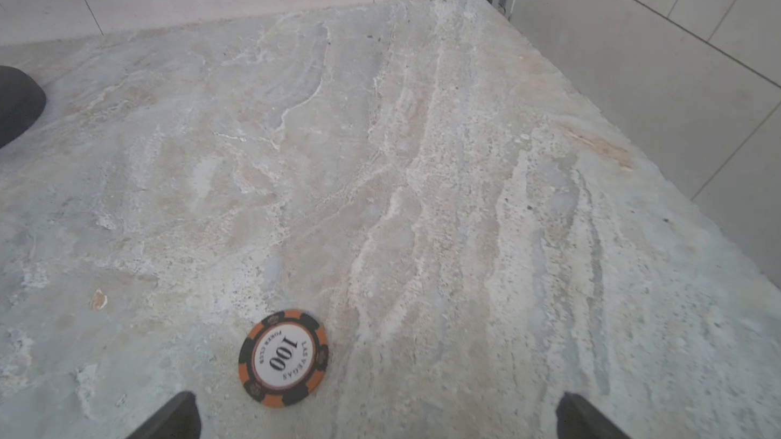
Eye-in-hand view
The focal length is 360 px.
You're trying to reach the poker chip located at column 285, row 352. Move left or right? Answer: left
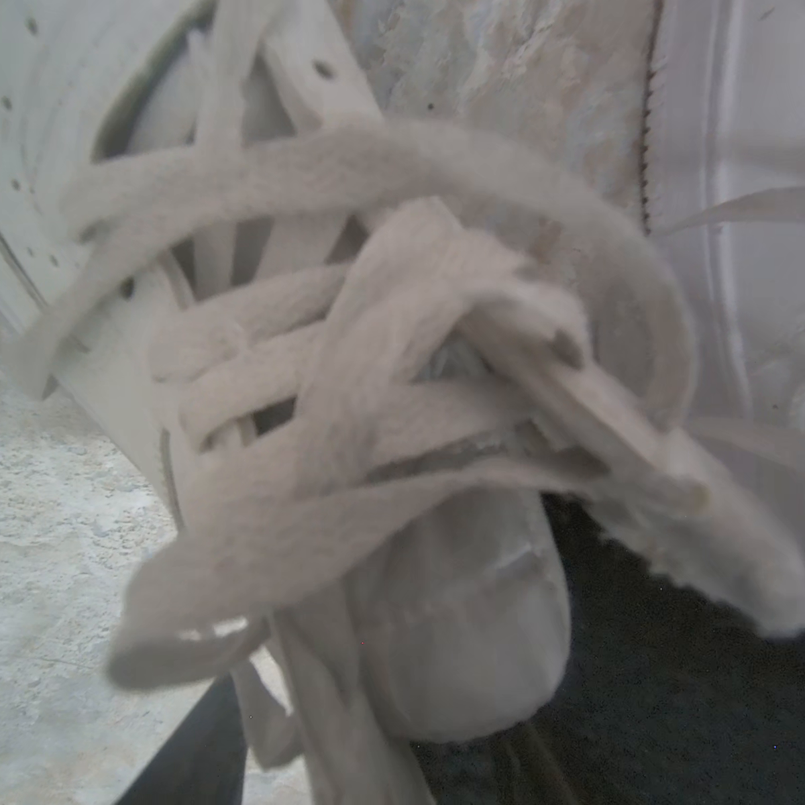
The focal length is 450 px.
You're trying to reach the shoe located at column 184, row 110. Move left or right? Answer: left
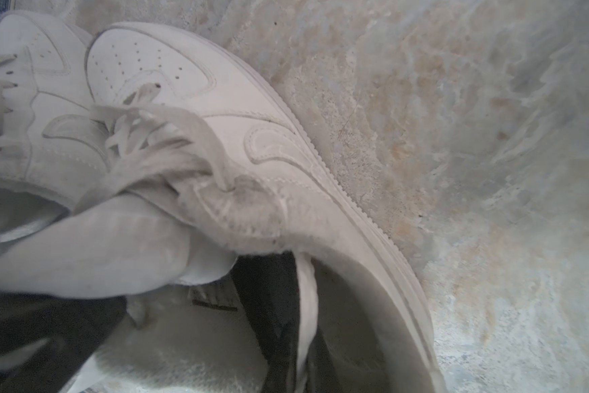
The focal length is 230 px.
You're trying to reach the shoe located at column 209, row 145. Move left or right? Answer: left
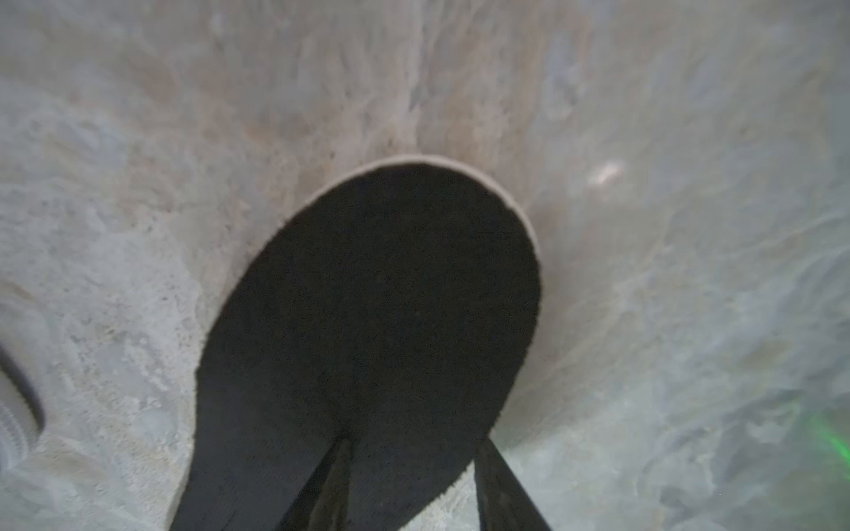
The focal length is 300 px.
You're trying to reach the black insole located at column 370, row 336. Move left or right? Answer: left
